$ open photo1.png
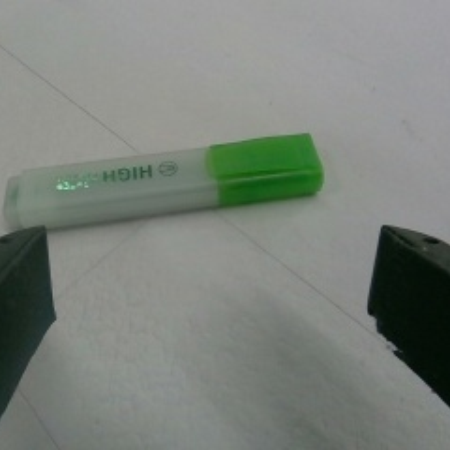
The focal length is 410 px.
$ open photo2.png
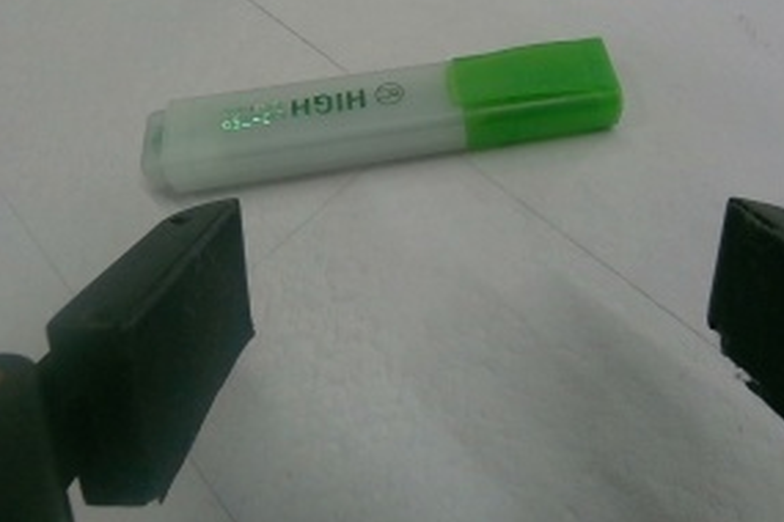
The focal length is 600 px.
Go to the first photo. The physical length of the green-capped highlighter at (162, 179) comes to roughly 12 centimetres.
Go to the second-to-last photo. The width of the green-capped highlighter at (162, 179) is 2 centimetres.
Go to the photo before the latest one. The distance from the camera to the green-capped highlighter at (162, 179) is 15 centimetres.
